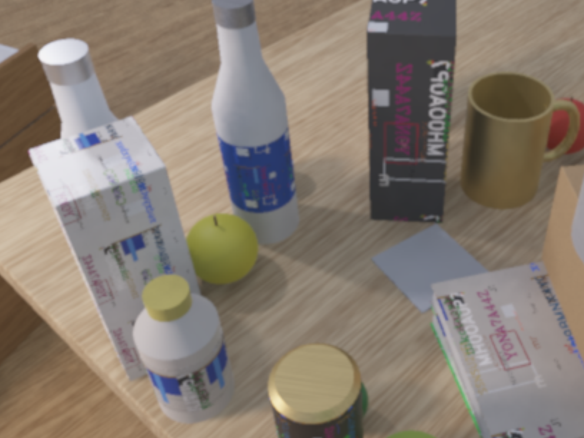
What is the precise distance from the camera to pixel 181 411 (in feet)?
1.810

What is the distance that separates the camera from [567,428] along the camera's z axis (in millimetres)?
474

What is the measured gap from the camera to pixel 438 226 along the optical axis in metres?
0.679

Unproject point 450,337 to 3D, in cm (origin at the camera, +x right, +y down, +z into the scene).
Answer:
(12.1, 9.1, 55.1)

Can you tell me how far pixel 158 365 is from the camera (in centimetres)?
51.4

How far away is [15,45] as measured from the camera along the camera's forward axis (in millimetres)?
2647

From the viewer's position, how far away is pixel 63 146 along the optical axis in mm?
505

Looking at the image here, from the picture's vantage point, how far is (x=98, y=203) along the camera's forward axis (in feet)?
1.564

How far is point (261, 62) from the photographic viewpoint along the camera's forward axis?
579 millimetres

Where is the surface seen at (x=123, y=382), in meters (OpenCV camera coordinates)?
(-0.127, 0.127, 0.595)

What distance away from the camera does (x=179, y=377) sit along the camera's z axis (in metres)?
0.520

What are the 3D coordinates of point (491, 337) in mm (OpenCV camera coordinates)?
(149, 89, 533)
